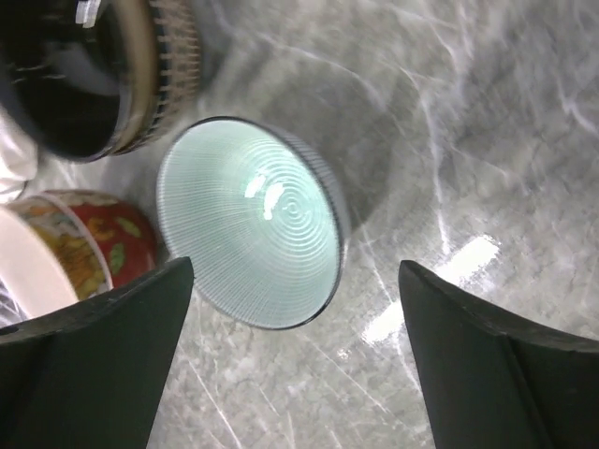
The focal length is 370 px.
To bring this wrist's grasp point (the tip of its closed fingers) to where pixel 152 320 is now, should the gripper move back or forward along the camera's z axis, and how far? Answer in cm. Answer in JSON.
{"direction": "back", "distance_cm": 3.5}

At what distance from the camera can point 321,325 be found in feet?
0.84

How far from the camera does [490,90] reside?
163 millimetres

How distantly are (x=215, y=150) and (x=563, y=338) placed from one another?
0.562 feet

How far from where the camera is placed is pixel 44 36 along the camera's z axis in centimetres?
20.5

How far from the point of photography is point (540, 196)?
0.548 ft

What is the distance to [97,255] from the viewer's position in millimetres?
246

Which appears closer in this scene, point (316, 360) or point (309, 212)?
point (309, 212)

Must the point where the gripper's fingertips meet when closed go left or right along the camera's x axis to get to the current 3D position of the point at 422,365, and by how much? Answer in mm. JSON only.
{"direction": "right", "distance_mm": 43}

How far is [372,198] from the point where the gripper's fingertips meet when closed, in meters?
0.08

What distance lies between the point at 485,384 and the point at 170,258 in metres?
0.28

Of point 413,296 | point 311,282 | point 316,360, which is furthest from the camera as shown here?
point 316,360

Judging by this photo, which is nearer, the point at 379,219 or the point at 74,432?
the point at 74,432

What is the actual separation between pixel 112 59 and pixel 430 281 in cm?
21.2

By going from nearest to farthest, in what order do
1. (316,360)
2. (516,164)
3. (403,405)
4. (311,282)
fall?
(516,164)
(311,282)
(403,405)
(316,360)

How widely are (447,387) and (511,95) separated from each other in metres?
0.13

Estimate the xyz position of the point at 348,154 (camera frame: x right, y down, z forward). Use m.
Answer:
(0.023, -0.038, 0.205)

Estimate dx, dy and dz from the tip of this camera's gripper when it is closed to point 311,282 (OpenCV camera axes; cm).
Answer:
(0.8, 1.5, 5.5)

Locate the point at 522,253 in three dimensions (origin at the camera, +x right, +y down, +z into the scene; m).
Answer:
(0.106, 0.015, 0.179)

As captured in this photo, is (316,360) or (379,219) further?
(316,360)

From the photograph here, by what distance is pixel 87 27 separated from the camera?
0.21 m

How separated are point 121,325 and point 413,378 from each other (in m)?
0.20

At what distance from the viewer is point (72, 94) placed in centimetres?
21.6

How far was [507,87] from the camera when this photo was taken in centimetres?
15.9

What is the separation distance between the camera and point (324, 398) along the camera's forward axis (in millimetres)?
282

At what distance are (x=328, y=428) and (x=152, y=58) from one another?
0.933ft

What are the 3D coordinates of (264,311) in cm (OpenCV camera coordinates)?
(-2.3, 4.9, 20.4)
